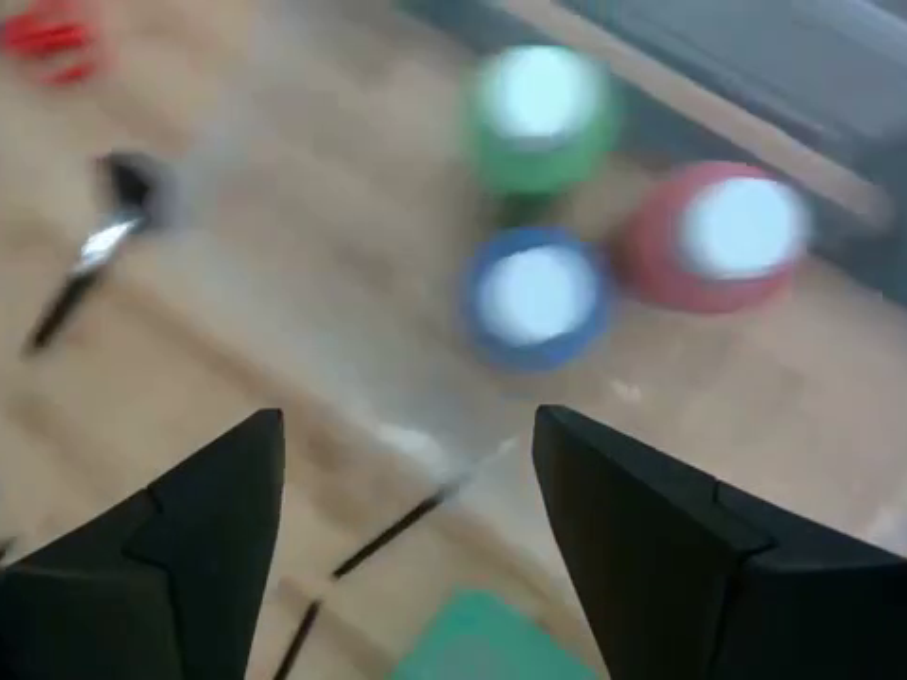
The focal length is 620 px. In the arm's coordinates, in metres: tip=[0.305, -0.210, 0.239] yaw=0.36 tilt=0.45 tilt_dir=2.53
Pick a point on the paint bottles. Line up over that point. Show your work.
Paint bottles: pixel (539, 291)
Where the gripper would land: (498, 376)
Gap right in the picture ≈ 0.021 m
Gap up in the picture ≈ 0.033 m
Picture right, in the arm's axes = (cos(yaw), sin(yaw)) = (cos(0.36), sin(0.36)) = (0.936, 0.352)
Picture up, in the arm's axes = (-sin(yaw), cos(yaw)) = (-0.352, 0.936)
Move = gap right * picture right + gap up * picture up = 0.021 * (0.936, 0.352) + 0.033 * (-0.352, 0.936) = (0.008, 0.038) m
Target = tip + move = (0.305, -0.210) + (0.008, 0.038) = (0.313, -0.172) m
Distance to move = sqrt(0.008^2 + 0.038^2) = 0.039 m
Lined up already (within 0.02 m)? 0.039 >= 0.02, so no
